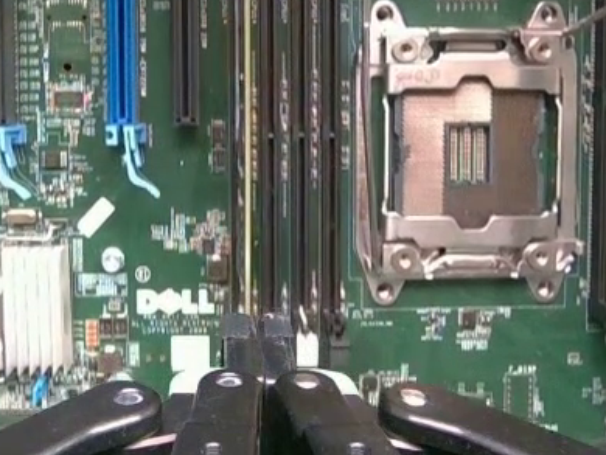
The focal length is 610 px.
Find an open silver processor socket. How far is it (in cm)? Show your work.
Position in the image: (468, 152)
Endpoints: (467, 30), (467, 278)
Size in pixels = 278 − 30 = 248 px
Real size ≈ 8.3 cm
Distance from the camera = focal length × real size / size in pixels = 610 × 8.3 / 248 = 20.4 cm
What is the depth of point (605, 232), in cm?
20.7
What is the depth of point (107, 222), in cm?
20.8
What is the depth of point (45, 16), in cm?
20.5
